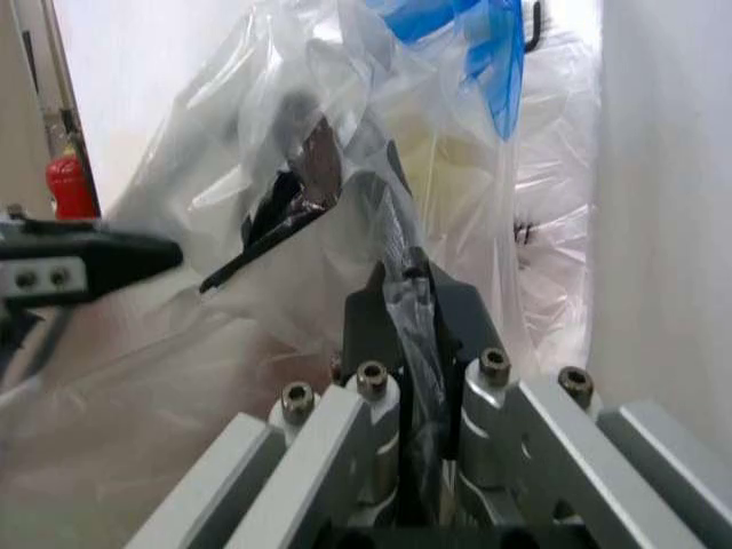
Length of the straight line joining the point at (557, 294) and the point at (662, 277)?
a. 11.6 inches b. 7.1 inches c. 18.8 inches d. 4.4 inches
d
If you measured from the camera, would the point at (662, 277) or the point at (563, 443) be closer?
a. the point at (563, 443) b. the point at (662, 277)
a
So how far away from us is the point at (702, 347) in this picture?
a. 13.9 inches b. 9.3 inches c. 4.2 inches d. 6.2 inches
a
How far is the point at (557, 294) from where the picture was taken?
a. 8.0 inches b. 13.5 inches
b
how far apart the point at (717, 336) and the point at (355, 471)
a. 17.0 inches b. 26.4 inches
a
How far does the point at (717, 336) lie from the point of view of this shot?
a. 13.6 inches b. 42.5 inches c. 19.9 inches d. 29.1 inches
a
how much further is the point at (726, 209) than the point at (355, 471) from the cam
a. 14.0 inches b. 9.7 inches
b
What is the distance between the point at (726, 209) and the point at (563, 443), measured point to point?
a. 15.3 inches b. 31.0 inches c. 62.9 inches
a
